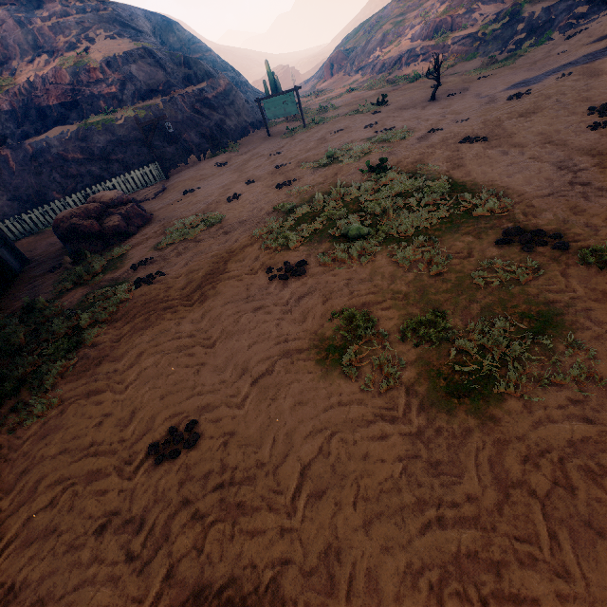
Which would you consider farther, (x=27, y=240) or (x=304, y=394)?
(x=27, y=240)

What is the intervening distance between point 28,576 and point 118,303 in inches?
192

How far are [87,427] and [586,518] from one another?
17.5 feet

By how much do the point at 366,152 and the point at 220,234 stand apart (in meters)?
6.38

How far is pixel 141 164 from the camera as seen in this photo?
17719 millimetres

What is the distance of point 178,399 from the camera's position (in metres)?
4.20

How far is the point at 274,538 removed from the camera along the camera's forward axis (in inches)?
104

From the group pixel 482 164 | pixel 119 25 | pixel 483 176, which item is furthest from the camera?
pixel 119 25

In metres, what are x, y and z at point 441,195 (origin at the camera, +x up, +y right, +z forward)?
(2.41, 3.09, 6.79)

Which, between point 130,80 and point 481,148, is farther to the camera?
point 130,80

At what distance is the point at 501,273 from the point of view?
4.32 meters

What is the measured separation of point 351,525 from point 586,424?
2.23 meters

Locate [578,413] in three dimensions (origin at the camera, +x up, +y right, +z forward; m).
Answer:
(-1.00, 2.51, 2.77)

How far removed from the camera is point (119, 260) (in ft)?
29.4

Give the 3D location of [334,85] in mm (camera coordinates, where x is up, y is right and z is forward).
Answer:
(27544, 3901, 38406)

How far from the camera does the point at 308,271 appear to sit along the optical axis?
19.3ft

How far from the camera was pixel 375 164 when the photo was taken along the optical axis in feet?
31.9

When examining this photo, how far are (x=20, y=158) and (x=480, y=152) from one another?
74.0 ft

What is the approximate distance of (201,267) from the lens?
716cm

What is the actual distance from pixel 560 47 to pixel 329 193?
15675mm

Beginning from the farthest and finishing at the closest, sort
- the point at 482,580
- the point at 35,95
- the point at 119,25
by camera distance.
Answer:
the point at 119,25
the point at 35,95
the point at 482,580

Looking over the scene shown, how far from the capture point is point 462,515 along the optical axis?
2.42 meters

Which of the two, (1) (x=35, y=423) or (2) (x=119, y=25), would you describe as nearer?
(1) (x=35, y=423)
